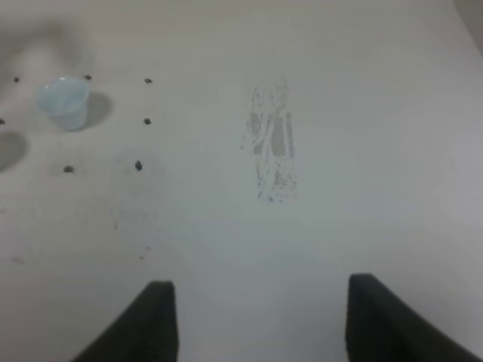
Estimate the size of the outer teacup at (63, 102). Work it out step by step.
Real span ≈ 5.7 cm
Endpoints: (63, 77), (63, 130)
Span in pixels = 130 - 77 = 53 px
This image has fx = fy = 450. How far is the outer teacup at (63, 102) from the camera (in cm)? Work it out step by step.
Distance = focal length · real span / span in pixels = 450 · 5.7 / 53 = 48.4 cm
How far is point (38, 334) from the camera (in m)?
0.364
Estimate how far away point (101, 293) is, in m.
0.384
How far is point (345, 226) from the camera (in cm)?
42.0
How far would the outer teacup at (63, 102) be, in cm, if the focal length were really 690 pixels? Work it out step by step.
Distance = focal length · real span / span in pixels = 690 · 5.7 / 53 = 74.2 cm
